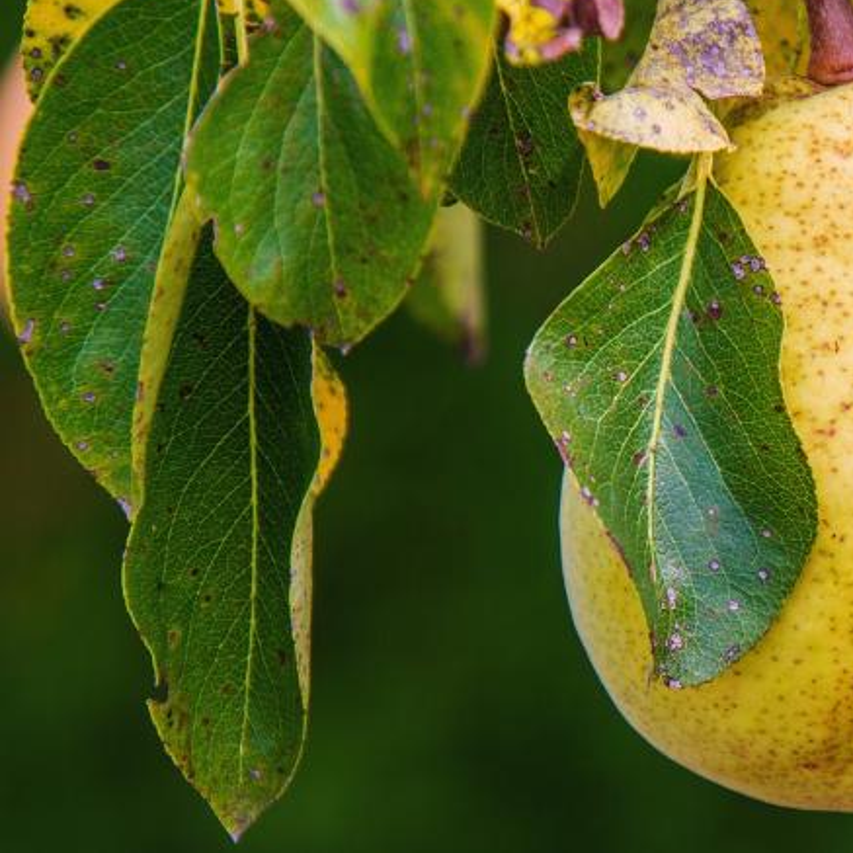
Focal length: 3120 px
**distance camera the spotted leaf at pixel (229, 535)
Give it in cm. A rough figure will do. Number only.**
39

